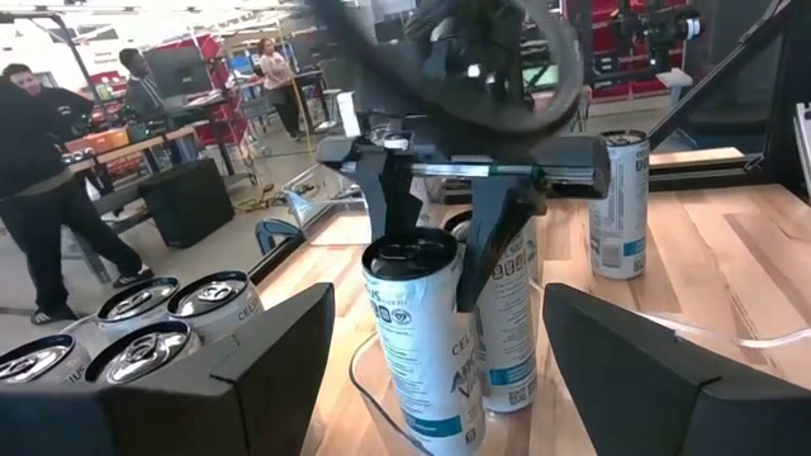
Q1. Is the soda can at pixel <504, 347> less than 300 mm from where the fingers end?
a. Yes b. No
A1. a

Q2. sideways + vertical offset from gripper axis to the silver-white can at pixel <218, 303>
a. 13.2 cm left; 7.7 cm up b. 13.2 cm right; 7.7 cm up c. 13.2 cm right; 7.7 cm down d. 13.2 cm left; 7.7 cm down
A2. d

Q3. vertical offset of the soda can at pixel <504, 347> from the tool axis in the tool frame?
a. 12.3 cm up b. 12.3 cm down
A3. b

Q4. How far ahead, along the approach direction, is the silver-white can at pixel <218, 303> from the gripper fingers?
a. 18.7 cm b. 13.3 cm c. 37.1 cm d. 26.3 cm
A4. b

